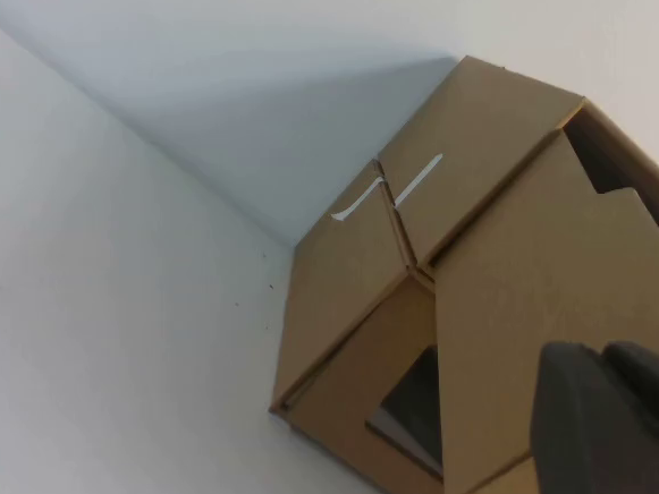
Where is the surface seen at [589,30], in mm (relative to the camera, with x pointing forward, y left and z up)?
(668, -250, 209)

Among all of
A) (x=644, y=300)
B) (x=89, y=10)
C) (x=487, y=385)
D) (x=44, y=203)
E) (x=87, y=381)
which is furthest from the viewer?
(x=89, y=10)

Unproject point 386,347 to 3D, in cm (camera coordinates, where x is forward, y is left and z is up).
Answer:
(44.2, -3.6, -6.4)

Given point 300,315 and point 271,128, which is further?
point 271,128

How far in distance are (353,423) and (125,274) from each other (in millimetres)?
183

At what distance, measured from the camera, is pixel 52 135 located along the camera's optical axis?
564 millimetres

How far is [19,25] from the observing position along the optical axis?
0.671 metres

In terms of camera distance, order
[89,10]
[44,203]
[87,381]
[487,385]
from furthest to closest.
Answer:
[89,10] → [44,203] → [87,381] → [487,385]

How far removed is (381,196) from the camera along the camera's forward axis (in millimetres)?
590

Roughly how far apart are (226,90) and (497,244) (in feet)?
1.346

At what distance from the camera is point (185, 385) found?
417mm

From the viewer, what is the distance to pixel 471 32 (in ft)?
2.200

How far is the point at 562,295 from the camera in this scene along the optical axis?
287mm

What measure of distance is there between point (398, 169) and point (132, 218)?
230mm

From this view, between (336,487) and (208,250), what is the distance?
0.791 ft

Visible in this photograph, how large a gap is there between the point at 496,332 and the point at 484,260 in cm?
6.5

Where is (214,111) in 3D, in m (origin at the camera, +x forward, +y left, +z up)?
(0.703, 0.116, 0.138)

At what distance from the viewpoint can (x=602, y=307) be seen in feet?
0.855

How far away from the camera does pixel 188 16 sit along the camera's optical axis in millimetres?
670

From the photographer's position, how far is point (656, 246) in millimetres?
257

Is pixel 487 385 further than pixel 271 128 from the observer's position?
No

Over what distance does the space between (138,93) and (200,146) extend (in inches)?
3.09
